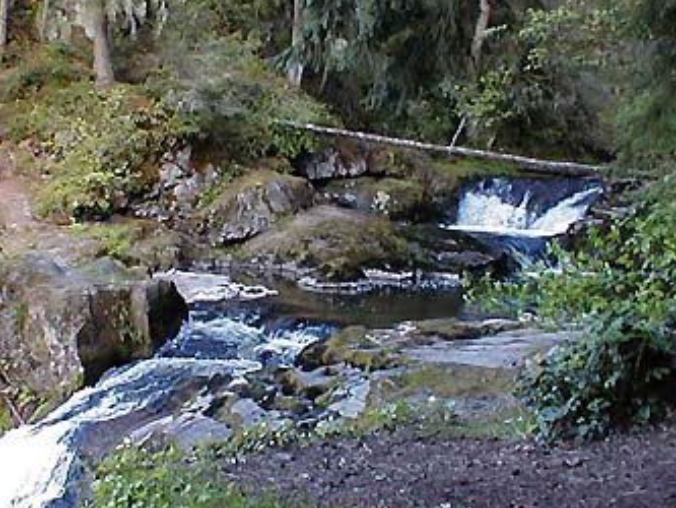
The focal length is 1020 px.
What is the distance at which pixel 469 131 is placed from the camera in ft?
77.4

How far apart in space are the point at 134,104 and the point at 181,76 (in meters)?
1.08

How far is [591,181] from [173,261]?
8203 mm

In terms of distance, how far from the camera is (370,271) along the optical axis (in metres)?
16.2

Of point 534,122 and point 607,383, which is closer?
point 607,383

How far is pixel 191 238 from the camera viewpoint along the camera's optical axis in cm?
1756

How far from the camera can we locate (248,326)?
12.9m

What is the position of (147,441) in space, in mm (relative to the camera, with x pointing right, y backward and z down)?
(-1588, -8404, 1563)

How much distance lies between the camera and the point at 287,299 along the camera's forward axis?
47.5 ft

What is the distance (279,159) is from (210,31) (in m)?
3.45

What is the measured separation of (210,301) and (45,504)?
624cm

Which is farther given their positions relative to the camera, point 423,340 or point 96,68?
point 96,68

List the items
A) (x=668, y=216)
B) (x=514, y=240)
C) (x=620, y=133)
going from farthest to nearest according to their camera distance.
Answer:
(x=514, y=240), (x=620, y=133), (x=668, y=216)

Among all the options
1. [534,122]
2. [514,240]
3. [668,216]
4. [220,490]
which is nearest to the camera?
[220,490]

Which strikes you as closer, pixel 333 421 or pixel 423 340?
pixel 333 421

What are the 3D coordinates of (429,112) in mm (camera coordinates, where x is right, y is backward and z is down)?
(2070, -23314, -3212)

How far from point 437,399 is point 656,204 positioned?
3.67m

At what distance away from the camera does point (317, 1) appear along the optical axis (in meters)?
9.09

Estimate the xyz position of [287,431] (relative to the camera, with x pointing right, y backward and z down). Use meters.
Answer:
(-0.41, -8.17, 1.43)

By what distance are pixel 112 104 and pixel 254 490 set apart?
45.8 feet

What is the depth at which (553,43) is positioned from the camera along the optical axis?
845 inches

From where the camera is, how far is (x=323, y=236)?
16855 mm

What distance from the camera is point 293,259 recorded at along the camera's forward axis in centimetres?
1641
